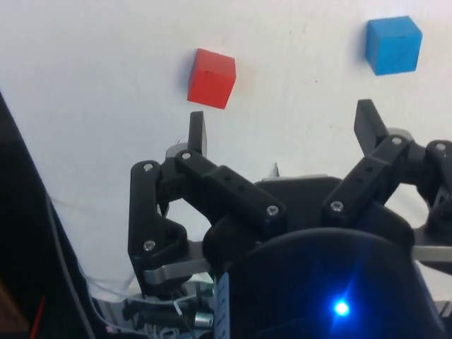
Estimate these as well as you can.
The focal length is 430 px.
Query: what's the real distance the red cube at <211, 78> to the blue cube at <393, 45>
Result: 215 mm
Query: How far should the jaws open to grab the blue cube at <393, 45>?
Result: 77 mm
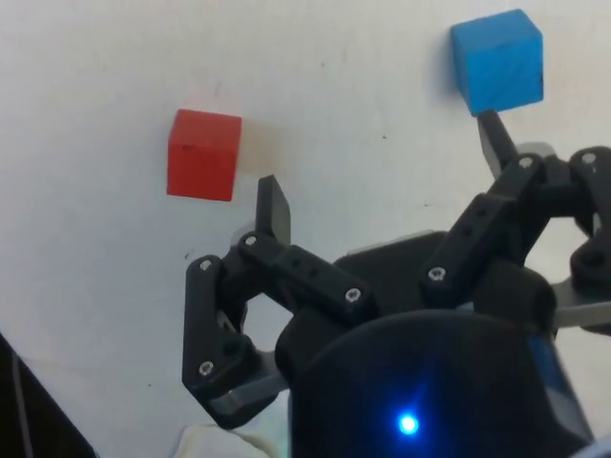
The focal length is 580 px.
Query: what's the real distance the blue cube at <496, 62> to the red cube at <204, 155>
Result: 211 mm
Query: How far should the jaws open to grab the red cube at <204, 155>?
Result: 49 mm
